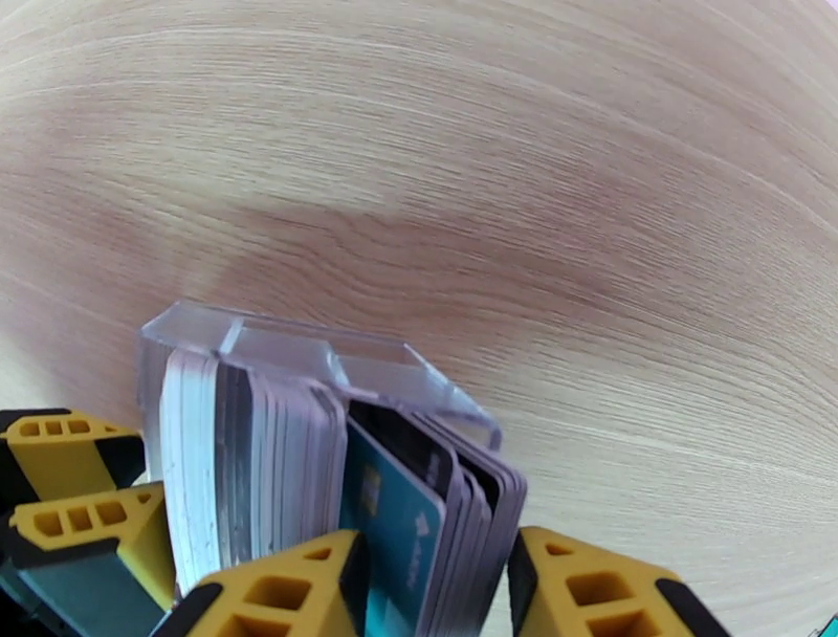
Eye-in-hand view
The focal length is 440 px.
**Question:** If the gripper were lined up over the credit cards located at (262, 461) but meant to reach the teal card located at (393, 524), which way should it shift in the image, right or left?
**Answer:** right

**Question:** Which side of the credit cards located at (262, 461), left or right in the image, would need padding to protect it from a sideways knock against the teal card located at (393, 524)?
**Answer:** right

